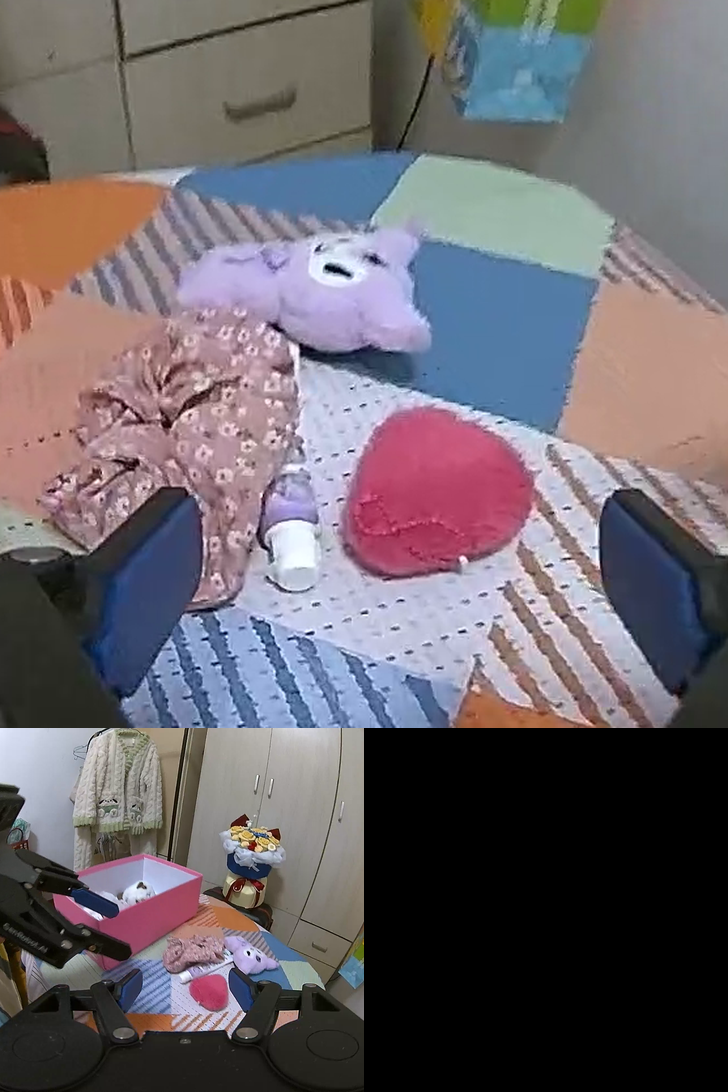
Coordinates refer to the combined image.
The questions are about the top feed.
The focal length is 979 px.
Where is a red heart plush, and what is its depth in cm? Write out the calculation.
Location: (437, 490)
Opposite edges: (356, 464), (510, 541)
Span in the image = sqrt((510 - 356)^2 + (541 - 464)^2) = 172 px
True span ≈ 5.9 cm
Distance = focal length * true span / span in the image = 979 * 5.9 / 172 = 33.6 cm
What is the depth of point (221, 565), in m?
0.296
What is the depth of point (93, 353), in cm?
41.5
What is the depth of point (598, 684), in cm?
29.1
